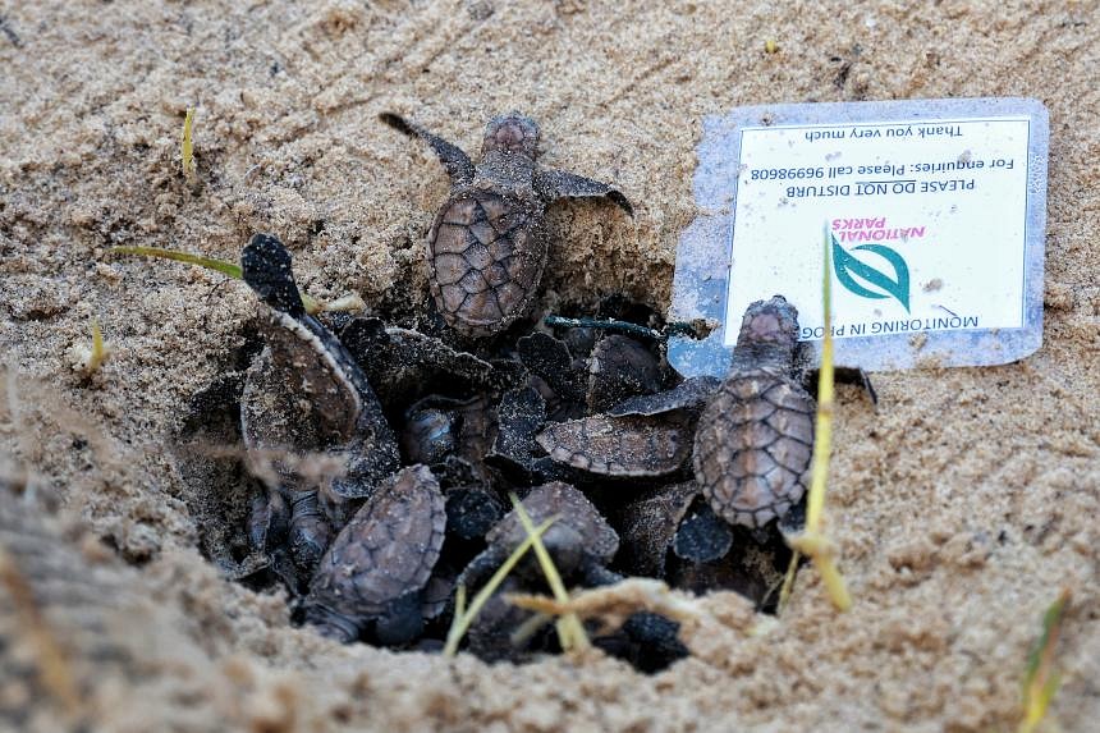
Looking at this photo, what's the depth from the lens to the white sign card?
38.8 cm

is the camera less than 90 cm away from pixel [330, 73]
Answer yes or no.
yes

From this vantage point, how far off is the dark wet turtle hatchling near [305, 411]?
38.7 cm

